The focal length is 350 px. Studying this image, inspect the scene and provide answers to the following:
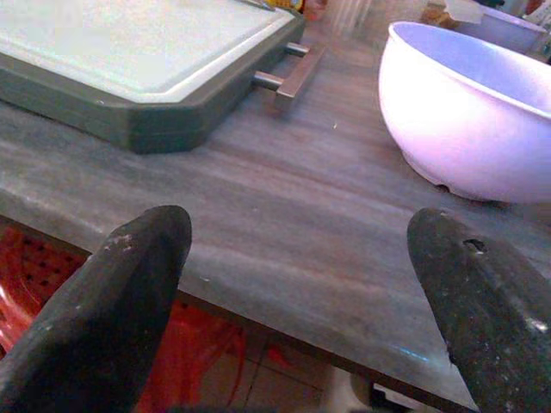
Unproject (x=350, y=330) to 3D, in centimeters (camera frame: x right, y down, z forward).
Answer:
(2.4, 4.3, 11.8)

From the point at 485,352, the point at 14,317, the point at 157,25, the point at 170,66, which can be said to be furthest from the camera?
the point at 14,317

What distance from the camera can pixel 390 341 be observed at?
119 millimetres

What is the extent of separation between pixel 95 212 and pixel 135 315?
0.253ft

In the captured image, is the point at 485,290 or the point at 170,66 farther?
the point at 170,66

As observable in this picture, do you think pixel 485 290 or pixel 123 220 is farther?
pixel 123 220

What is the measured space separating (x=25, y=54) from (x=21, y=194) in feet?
0.246

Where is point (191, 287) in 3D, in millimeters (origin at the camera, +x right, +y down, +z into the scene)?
(-31, 29, 120)

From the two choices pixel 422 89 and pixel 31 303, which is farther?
pixel 31 303

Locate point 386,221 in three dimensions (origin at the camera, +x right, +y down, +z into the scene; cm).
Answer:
(5.0, 0.8, 16.5)

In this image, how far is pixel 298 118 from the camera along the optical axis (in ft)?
0.721

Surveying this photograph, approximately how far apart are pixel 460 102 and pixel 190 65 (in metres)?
0.139

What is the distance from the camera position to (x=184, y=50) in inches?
8.32

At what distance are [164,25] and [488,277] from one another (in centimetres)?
24.8

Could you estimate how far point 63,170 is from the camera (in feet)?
0.452

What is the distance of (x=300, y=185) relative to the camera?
16.9cm

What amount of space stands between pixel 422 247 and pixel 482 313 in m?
0.028

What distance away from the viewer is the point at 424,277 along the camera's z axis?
9.0 cm

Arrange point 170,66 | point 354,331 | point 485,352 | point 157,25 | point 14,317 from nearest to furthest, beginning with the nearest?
1. point 485,352
2. point 354,331
3. point 170,66
4. point 157,25
5. point 14,317

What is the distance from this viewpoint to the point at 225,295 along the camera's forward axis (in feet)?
0.391

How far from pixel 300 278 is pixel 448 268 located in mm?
61

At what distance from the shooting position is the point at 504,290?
6.0 centimetres

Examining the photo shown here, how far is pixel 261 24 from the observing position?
0.298 metres
